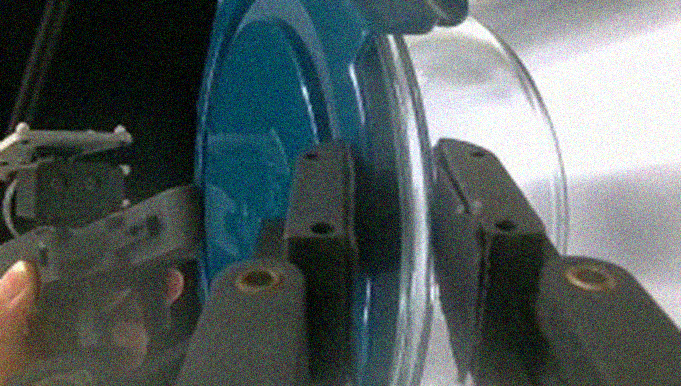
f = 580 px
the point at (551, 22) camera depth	28.2 centimetres
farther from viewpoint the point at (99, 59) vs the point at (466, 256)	The point at (99, 59)
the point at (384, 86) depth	9.7 centimetres
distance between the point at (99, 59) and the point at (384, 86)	126.8 centimetres
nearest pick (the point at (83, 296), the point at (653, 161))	The point at (653, 161)
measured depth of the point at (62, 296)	27.1 centimetres
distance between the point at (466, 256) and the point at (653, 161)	16.7 centimetres
